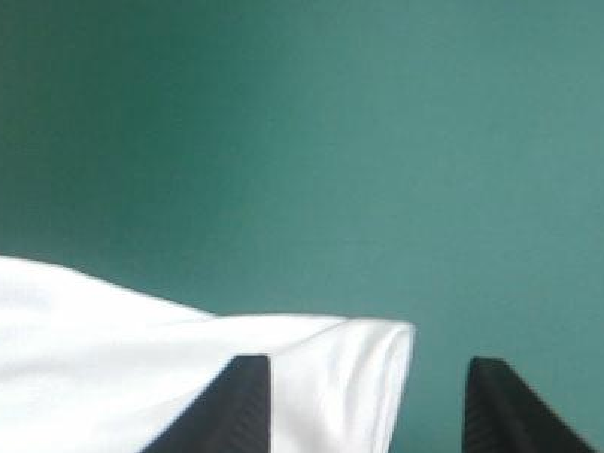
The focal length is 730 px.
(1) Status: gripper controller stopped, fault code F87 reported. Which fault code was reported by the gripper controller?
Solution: F87
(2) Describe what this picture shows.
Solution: A piece of white fabric lies on a plain teal-green surface, with two dark gripper fingers at the bottom edge.
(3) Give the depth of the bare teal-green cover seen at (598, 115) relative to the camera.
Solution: approximately 27.5 cm
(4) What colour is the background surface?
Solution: Dark teal-green
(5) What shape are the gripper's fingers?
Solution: They are wedge-shaped, each with a slanted outer edge and a blunt tip.
